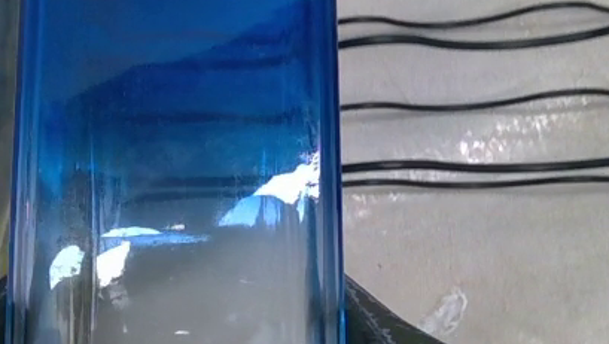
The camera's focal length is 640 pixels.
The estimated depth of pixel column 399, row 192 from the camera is 318 mm.
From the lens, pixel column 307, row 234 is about 114 mm away.
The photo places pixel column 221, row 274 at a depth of 111 mm.
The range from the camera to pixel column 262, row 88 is 113 mm.
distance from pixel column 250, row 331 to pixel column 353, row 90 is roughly 225 mm
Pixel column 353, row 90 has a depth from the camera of 323 mm.
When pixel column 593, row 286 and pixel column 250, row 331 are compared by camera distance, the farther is pixel column 593, row 286.
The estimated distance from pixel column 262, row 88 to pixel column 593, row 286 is 254 mm.
